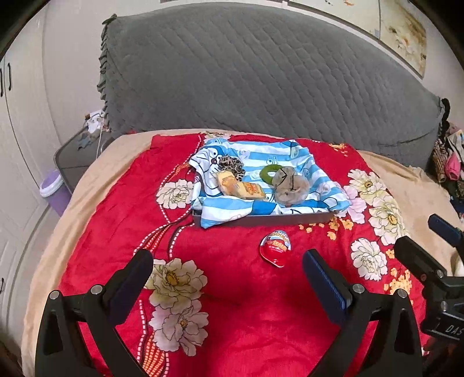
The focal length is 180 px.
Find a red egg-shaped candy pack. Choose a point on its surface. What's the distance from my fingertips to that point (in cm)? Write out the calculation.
Where the fingertips would meet: at (229, 245), depth ≈ 13.1 cm
Red egg-shaped candy pack: at (275, 247), depth ≈ 28.9 cm
Ahead = object depth - fingertip depth = 28.9 - 13.1 = 15.8 cm
Right of the fingertips ≈ 7.9 cm
Down from the fingertips ≈ 4.8 cm
Straight-line distance = √(ahead² + right² + down²) = √(15.8² + 7.9² + 4.8²) = 18.3 cm
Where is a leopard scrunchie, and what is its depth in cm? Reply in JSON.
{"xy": [232, 167], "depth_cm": 44.6}
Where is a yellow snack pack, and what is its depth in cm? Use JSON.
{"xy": [241, 188], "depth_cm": 35.3}
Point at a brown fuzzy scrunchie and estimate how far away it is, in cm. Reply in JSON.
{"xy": [290, 186], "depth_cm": 38.8}
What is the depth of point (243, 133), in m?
0.683
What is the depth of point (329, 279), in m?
0.075
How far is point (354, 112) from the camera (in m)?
0.610
